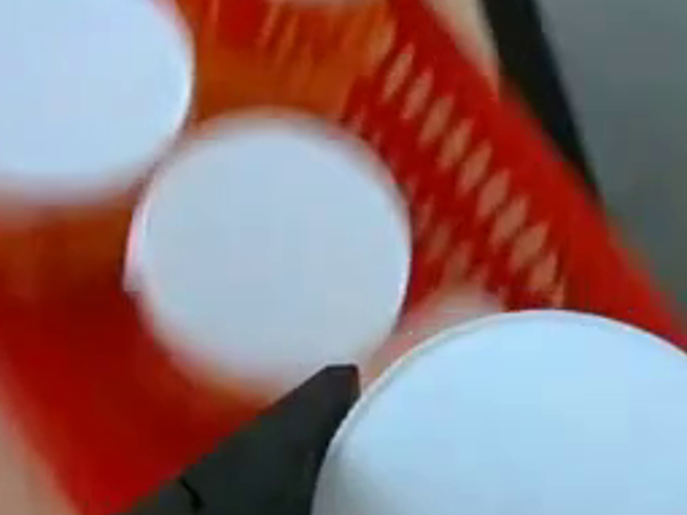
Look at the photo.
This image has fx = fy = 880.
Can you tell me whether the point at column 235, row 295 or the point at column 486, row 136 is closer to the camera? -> point at column 235, row 295
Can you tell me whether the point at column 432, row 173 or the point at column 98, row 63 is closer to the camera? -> point at column 98, row 63
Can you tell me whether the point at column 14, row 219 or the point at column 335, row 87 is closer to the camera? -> point at column 14, row 219
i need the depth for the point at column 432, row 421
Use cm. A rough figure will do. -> 8
